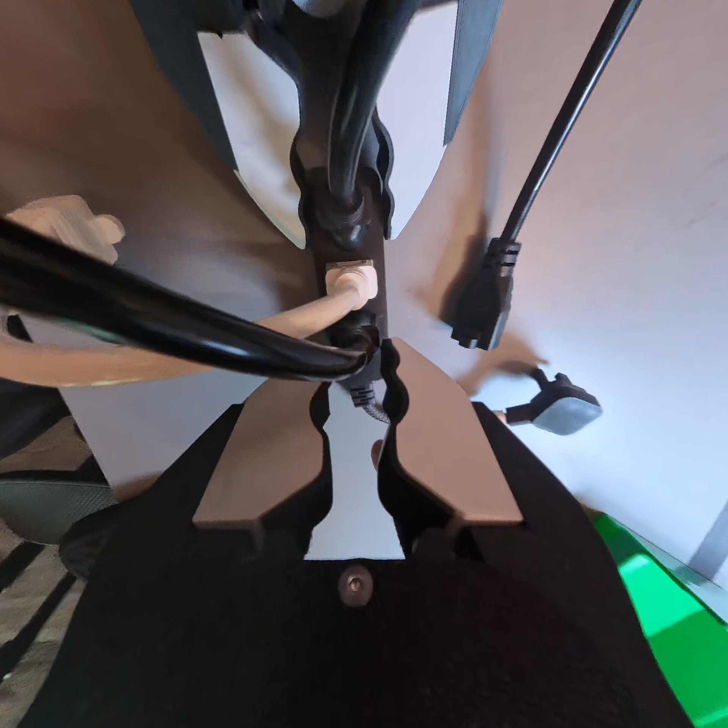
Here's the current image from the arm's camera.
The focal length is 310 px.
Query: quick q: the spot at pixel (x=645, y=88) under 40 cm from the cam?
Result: Yes.
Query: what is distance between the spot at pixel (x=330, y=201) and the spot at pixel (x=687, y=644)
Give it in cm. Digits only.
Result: 64.3
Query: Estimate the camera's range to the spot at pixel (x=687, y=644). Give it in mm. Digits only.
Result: 381
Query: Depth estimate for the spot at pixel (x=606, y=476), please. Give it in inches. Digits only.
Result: 11.1
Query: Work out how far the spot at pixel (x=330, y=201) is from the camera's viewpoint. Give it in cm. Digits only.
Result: 10.7
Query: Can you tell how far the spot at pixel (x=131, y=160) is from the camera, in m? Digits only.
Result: 0.159
